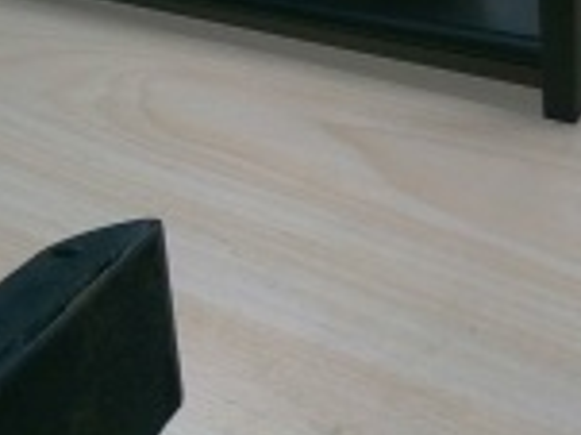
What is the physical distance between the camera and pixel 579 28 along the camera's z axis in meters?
0.203

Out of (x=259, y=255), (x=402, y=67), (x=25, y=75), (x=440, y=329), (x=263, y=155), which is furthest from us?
(x=25, y=75)

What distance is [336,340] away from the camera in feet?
0.602

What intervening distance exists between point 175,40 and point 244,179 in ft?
0.301

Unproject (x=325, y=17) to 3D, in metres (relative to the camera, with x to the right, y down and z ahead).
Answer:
(0.012, -0.063, 0.266)

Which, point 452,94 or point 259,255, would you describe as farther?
point 452,94

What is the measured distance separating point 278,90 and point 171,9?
3.00 inches

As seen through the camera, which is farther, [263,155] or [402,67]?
[402,67]

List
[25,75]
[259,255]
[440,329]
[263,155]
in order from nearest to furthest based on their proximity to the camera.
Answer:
[440,329]
[259,255]
[263,155]
[25,75]

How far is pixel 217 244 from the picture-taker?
216 mm

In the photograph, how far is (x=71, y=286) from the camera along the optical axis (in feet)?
0.240

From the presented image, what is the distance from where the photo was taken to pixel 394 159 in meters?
0.227

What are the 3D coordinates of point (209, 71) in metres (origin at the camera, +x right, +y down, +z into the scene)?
(-0.025, -0.048, 0.283)

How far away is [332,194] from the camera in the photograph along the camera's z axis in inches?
8.71

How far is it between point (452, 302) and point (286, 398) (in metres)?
0.041

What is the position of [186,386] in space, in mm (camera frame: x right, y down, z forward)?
(-20, 35, 184)

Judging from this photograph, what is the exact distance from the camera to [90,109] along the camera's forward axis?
10.99 inches

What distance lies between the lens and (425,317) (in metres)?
0.182

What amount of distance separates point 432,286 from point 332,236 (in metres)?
0.032

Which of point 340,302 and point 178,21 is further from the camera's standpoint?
point 178,21

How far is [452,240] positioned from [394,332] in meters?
0.030

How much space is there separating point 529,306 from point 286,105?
0.360 feet

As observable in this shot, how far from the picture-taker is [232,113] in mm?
261
